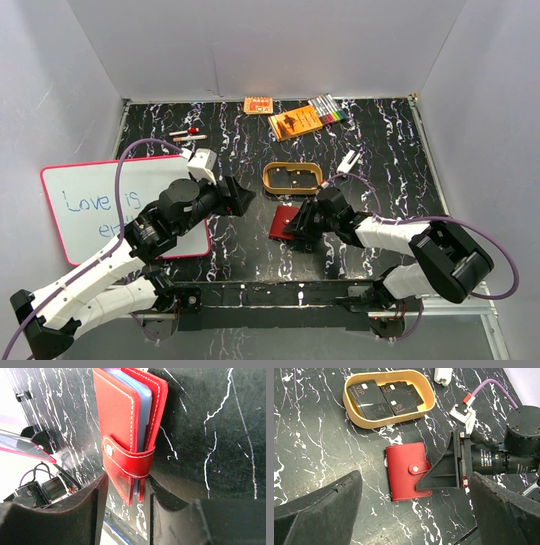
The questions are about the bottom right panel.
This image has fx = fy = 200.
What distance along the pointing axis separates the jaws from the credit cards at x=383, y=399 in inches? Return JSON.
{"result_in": 10.3}
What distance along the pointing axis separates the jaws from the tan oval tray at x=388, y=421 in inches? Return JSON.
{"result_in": 8.4}
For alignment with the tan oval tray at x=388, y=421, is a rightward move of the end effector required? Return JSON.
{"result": false}
